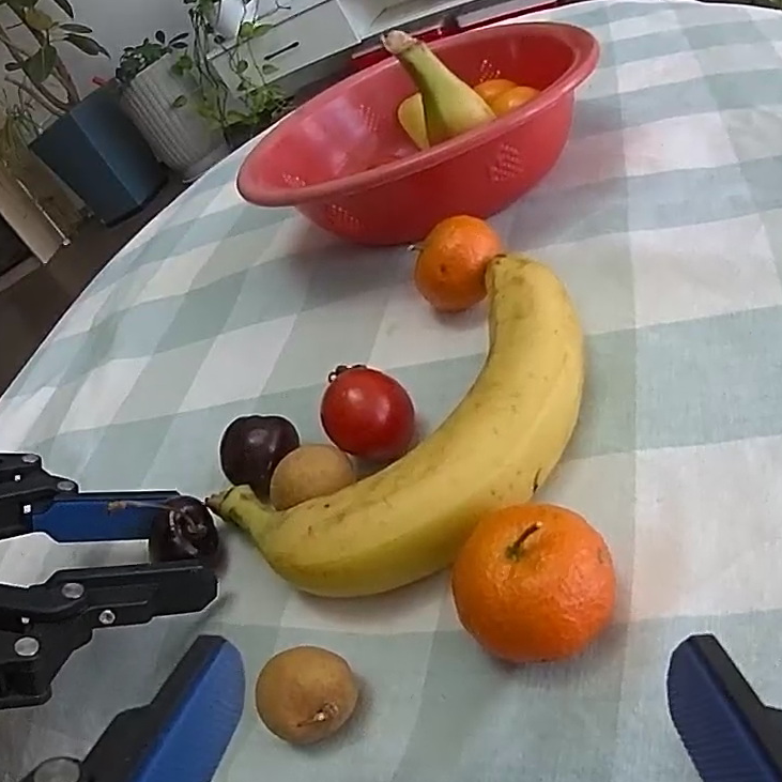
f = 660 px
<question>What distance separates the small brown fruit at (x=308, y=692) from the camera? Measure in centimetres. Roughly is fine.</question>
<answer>Around 15 centimetres.</answer>
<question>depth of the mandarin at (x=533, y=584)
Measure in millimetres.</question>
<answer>Roughly 141 millimetres.</answer>
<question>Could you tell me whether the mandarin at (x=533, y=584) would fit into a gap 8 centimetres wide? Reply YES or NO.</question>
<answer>YES</answer>
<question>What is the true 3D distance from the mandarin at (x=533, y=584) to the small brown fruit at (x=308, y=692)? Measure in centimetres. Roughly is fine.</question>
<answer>approx 6 centimetres</answer>
